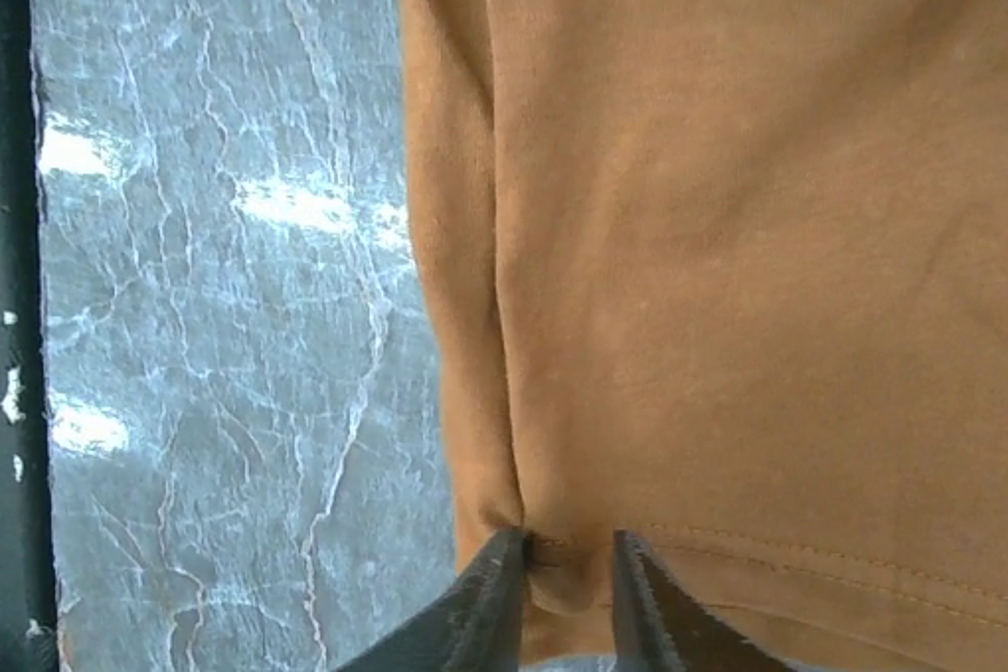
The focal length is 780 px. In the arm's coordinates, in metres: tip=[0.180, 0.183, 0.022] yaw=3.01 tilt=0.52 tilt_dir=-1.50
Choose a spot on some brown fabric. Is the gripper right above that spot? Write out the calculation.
Brown fabric: at (815, 265)
Where the gripper would land: (570, 541)
Error right in the image ≈ 0.042 m
Error up in the image ≈ 0.054 m
Image right, in the arm's axes = (cos(yaw), sin(yaw)) = (cos(3.01), sin(3.01)) = (-0.991, 0.131)
Image up, in the arm's axes = (-sin(yaw), cos(yaw)) = (-0.131, -0.991)
Move = error right × image right + error up × image up = 0.042 × (-0.991, 0.131) + 0.054 × (-0.131, -0.991) = (-0.049, -0.048) m
New position = tip + move = (0.180, 0.183) + (-0.049, -0.048) = (0.131, 0.135) m
Length of the move = √((-0.049)² + (-0.048)²) = 0.069 m
Lined up (within 0.02 m)? 0.069 ≥ 0.02, so no
